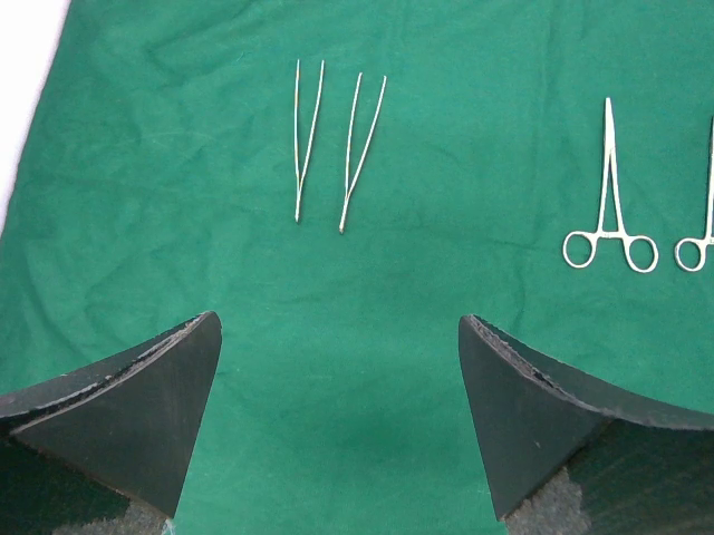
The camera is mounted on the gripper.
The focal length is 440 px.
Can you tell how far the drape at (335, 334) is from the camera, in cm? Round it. 33 cm
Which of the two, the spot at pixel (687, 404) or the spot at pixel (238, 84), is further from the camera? the spot at pixel (238, 84)
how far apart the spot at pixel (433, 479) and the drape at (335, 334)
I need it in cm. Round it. 13 cm
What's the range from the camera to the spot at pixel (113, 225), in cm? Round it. 35 cm
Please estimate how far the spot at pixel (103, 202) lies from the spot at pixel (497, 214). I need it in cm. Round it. 32 cm
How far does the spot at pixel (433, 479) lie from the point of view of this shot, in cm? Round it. 31 cm
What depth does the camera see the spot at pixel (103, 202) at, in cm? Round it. 35 cm
